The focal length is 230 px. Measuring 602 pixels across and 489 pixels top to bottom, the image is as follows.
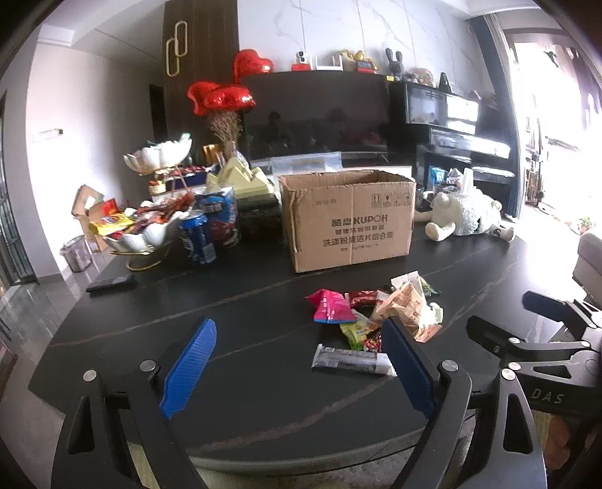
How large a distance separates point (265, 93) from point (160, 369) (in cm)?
183.9

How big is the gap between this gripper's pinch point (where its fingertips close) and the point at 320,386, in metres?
0.150

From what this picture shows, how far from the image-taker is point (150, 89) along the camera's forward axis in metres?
2.469

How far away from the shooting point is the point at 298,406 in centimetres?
20.8

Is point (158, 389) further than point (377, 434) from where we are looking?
No

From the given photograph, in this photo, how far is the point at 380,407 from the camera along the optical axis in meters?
0.194

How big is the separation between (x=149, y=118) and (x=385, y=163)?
3.571m

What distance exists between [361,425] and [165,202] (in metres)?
0.668

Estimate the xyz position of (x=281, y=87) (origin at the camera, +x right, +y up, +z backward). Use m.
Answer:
(-0.125, 1.252, -1.391)

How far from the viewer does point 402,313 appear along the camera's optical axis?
0.855 feet

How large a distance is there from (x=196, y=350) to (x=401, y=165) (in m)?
1.836

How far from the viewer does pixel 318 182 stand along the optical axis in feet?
1.568

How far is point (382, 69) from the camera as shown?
1.419 meters

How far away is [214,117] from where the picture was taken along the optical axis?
4.487ft

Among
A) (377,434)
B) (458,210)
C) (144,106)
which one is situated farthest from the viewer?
(144,106)

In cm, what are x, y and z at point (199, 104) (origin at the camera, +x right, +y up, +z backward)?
(-73.5, 112.8, -134.4)

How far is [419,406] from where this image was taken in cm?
6.4

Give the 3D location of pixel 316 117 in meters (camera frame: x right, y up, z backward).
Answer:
(0.144, 1.065, -1.552)

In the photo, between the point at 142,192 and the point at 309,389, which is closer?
the point at 309,389

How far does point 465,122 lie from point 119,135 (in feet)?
12.911

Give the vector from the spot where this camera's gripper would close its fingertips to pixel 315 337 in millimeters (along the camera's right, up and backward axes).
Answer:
(23, -73, -161)

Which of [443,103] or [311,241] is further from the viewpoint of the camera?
[443,103]

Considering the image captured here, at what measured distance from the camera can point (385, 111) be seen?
1.558 meters

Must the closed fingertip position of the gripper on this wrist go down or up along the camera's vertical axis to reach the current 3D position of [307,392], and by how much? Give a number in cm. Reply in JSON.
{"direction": "down", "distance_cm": 11.6}

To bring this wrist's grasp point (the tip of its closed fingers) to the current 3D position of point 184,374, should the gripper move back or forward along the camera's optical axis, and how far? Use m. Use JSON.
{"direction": "back", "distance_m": 0.054}

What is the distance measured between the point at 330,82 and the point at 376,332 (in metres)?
1.816

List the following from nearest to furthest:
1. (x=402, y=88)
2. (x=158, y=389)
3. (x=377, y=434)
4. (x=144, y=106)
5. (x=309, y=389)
(x=158, y=389), (x=377, y=434), (x=309, y=389), (x=402, y=88), (x=144, y=106)
